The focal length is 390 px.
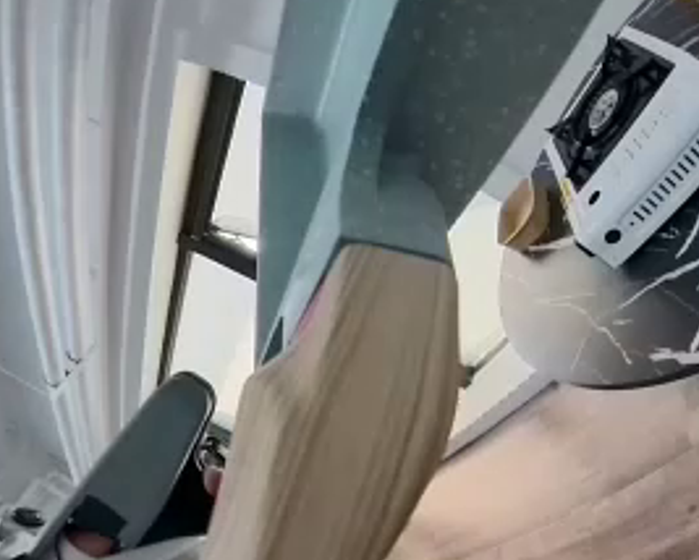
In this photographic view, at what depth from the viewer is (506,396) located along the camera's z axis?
174.6cm

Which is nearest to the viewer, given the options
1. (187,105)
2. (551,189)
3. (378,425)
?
(378,425)

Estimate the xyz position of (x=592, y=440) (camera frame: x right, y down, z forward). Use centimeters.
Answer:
(85.8, 51.0, 123.6)

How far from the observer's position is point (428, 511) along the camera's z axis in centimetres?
192.6

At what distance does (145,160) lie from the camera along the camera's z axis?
4.935 ft

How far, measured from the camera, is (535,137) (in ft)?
4.11

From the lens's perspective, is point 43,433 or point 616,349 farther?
point 43,433

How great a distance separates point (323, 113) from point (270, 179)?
2.42 inches

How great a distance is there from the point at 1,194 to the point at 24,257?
834mm

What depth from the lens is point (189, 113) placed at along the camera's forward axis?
4.981 ft

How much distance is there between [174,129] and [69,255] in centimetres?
70.2

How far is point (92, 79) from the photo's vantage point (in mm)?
1159

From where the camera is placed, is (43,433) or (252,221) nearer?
(252,221)

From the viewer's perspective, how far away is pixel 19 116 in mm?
886

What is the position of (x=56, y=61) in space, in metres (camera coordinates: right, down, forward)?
(-0.857, -0.733, 0.961)

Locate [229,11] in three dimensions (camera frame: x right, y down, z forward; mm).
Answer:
(-353, -914, 1185)

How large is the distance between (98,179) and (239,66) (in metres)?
0.78

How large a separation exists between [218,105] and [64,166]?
28.39 inches

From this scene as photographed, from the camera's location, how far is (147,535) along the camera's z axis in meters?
0.11

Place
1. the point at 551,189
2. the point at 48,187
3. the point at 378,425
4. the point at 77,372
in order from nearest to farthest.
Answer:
the point at 378,425 < the point at 551,189 < the point at 48,187 < the point at 77,372

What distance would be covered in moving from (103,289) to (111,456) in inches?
87.64

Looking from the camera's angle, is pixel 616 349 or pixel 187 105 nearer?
pixel 616 349

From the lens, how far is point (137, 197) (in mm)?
1610
